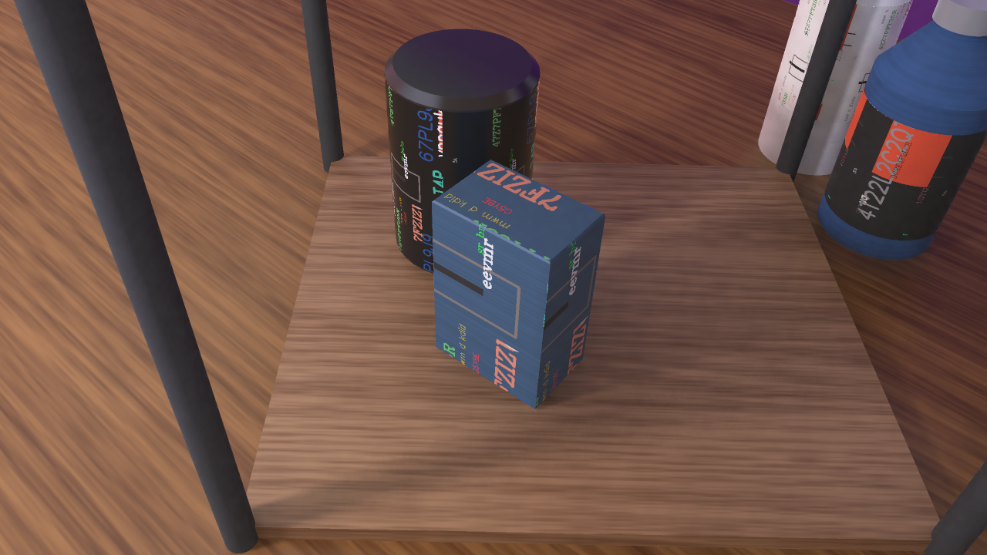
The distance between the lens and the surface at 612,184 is 50.3cm.
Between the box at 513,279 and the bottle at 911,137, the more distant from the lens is the bottle.
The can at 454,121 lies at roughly 36.6cm from the camera.
